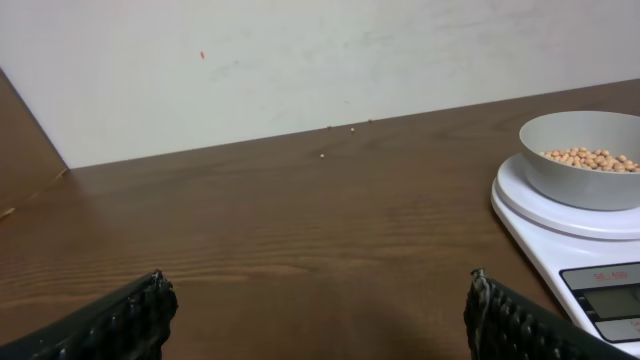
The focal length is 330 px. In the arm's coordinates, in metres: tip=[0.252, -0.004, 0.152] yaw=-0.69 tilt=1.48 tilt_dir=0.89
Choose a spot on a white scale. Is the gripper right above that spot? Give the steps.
White scale: at (578, 243)
Spot straight below the gripper: below the picture
Offset right in the picture ≈ 0.191 m
Offset up in the picture ≈ 0.134 m
Picture right, in the arm's axes = (cos(yaw), sin(yaw)) = (cos(-0.69), sin(-0.69)) = (0.771, -0.637)
Picture up, in the arm's axes = (-sin(yaw), cos(yaw)) = (0.637, 0.771)
Move = offset right × picture right + offset up × picture up = 0.191 × (0.771, -0.637) + 0.134 × (0.637, 0.771) = (0.233, -0.018) m
Target = tip + move = (0.252, -0.004) + (0.233, -0.018) = (0.485, -0.022) m
Distance to move = √(0.233² + (-0.018)²) = 0.234 m
Lined up (within 0.02 m)? 0.234 ≥ 0.02, so no
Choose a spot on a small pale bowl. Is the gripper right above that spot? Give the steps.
Small pale bowl: at (590, 189)
Spot straight below the gripper: below the picture
Offset right in the picture ≈ 0.200 m
Offset up in the picture ≈ 0.150 m
Picture right, in the arm's axes = (cos(yaw), sin(yaw)) = (cos(-0.69), sin(-0.69)) = (0.771, -0.637)
Picture up, in the arm's axes = (-sin(yaw), cos(yaw)) = (0.637, 0.771)
Move = offset right × picture right + offset up × picture up = 0.200 × (0.771, -0.637) + 0.150 × (0.637, 0.771) = (0.250, -0.012) m
Target = tip + move = (0.252, -0.004) + (0.250, -0.012) = (0.502, -0.016) m
Distance to move = √(0.250² + (-0.012)²) = 0.250 m
Lined up (within 0.02 m)? 0.250 ≥ 0.02, so no
